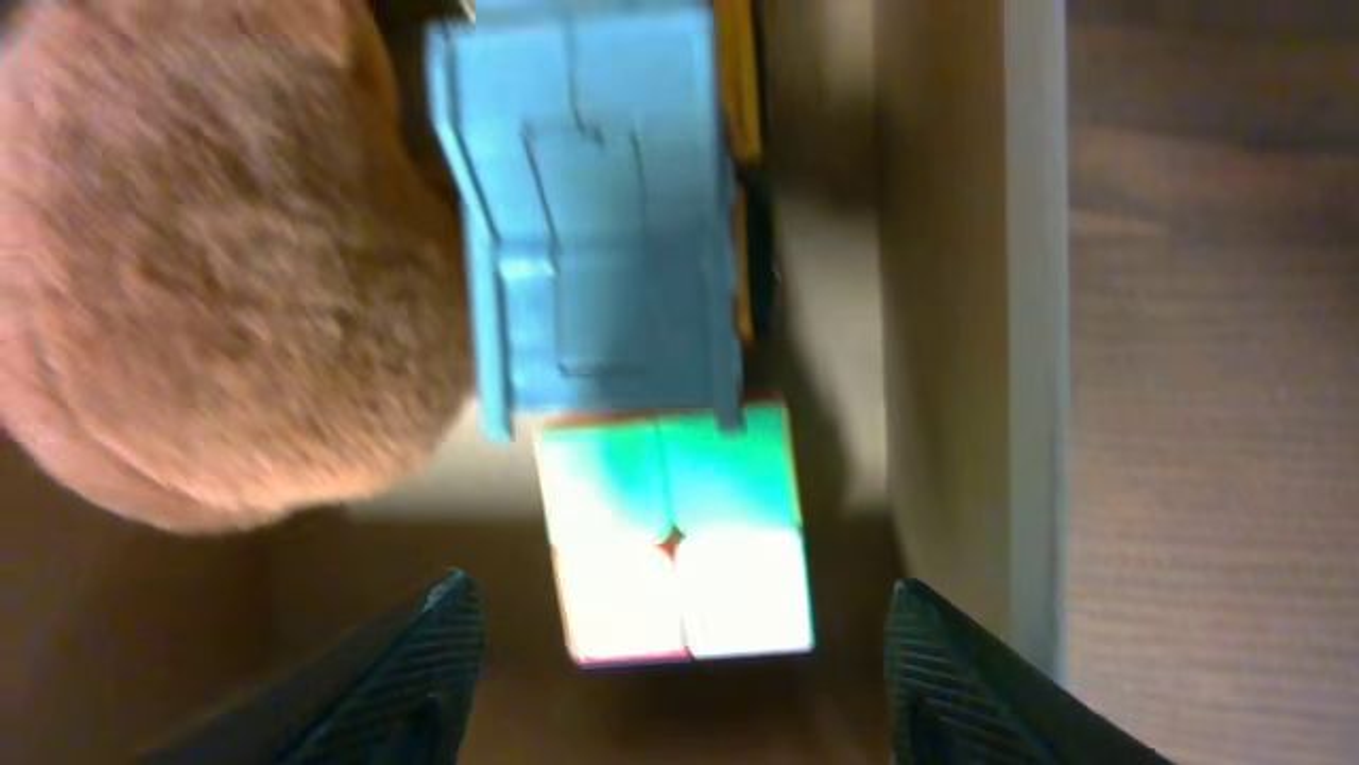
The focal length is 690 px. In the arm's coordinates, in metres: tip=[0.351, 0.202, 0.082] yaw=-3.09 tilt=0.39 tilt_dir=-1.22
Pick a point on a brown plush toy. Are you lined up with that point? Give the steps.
Brown plush toy: at (238, 362)
Where the gripper would land: (695, 553)
Gap right in the image ~ -0.069 m
Gap up in the image ~ 0.037 m
Image right, in the arm's axes = (cos(yaw), sin(yaw)) = (cos(-3.09), sin(-3.09)) = (-0.999, -0.052)
Image up, in the arm's axes = (-sin(yaw), cos(yaw)) = (0.052, -0.999)
Move = gap right * image right + gap up * image up = -0.069 * (-0.999, -0.052) + 0.037 * (0.052, -0.999) = (0.071, -0.033) m
Goal = tip + move = (0.351, 0.202) + (0.071, -0.033) = (0.422, 0.169) m
Length of the move = sqrt(0.071**2 + (-0.033)**2) = 0.078 m
Lined up (within 0.02 m)? 0.078 >= 0.02, so no
